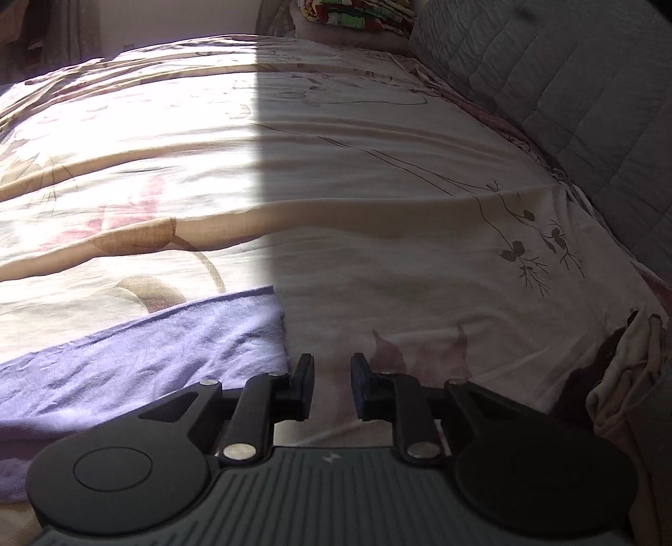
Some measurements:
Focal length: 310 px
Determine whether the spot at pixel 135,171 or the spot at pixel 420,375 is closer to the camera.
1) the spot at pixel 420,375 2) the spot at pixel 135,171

1

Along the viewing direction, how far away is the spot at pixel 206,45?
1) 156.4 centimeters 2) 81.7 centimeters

2

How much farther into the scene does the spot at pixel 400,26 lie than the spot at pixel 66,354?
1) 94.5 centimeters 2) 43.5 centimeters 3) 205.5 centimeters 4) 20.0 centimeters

1

